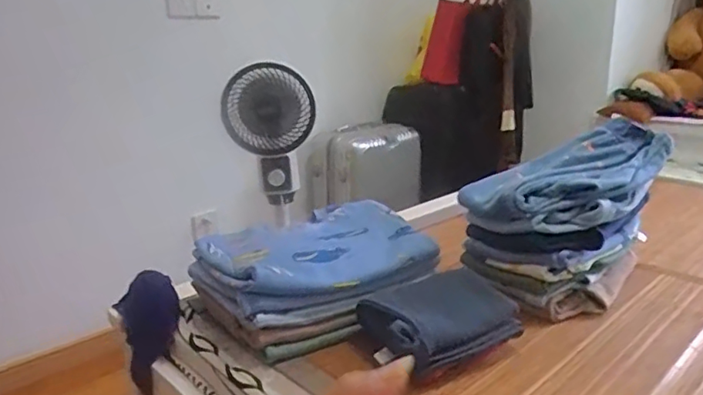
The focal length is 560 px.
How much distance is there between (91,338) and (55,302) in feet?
0.511

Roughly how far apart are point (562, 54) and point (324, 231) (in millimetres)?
1404

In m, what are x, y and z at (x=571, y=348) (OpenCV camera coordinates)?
(0.324, 0.222, 0.827)

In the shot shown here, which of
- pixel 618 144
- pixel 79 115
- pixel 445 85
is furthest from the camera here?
pixel 445 85

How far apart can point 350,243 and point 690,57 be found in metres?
1.735

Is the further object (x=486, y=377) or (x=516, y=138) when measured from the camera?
(x=516, y=138)

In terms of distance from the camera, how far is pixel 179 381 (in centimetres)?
84.7

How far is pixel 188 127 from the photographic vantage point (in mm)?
1085

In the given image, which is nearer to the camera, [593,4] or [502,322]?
[502,322]

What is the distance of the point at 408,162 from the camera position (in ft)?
6.438

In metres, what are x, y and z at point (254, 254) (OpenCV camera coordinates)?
(-0.145, 0.085, 0.837)

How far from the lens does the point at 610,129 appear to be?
0.994 metres

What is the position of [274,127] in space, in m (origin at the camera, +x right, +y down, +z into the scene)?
(-0.171, -0.157, 1.247)

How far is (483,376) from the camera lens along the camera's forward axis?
30.08 inches

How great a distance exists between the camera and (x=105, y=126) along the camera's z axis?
3.028 feet

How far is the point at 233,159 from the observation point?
49.75 inches

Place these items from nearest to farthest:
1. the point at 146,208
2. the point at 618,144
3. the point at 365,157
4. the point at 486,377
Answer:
the point at 486,377 < the point at 618,144 < the point at 146,208 < the point at 365,157

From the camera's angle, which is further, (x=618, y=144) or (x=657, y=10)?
(x=657, y=10)

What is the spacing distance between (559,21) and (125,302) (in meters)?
1.653

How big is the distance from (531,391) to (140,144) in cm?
77.6

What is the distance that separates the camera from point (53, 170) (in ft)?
3.273

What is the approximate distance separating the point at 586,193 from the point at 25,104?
84.9cm

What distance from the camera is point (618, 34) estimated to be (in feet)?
6.343
